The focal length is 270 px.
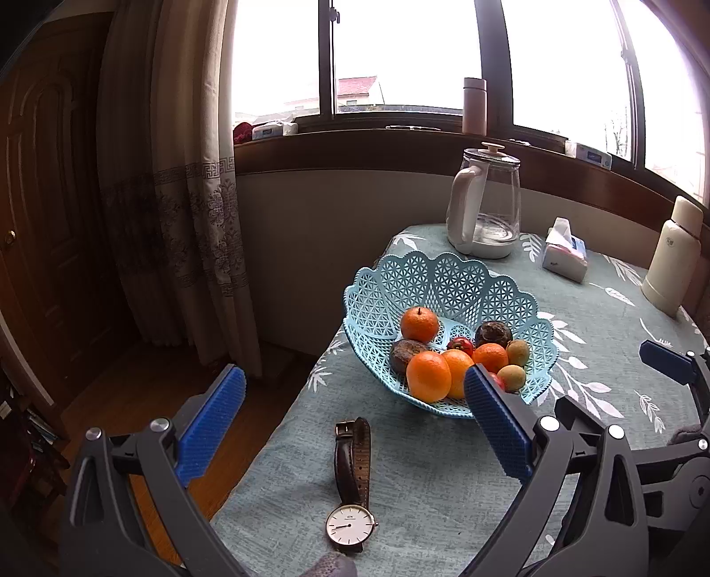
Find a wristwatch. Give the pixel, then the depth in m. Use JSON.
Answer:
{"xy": [352, 488], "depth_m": 0.146}

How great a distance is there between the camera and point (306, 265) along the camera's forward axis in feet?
2.998

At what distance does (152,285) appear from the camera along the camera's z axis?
106.7cm

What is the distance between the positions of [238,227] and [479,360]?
2.756 feet

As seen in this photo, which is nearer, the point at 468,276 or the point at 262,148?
the point at 468,276

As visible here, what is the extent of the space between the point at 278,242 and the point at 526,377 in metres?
0.856

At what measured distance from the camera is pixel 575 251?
0.378 meters

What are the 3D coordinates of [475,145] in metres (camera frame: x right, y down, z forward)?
(0.308, -0.362, 0.563)

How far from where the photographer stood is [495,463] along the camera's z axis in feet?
0.530

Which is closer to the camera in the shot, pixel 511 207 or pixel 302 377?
pixel 511 207

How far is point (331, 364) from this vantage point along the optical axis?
26.0 centimetres

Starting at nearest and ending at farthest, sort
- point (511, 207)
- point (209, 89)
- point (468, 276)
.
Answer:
point (468, 276) → point (511, 207) → point (209, 89)

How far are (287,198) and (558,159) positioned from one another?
80.3cm

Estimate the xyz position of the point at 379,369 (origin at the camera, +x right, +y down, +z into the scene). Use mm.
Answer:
(23, 67, 228)

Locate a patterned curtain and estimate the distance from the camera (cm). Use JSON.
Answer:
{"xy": [178, 200], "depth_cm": 77.7}

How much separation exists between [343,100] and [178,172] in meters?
0.615

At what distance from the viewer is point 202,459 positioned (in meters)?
0.068

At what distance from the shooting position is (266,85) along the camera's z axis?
75.9cm

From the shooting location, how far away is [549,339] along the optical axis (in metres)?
0.218
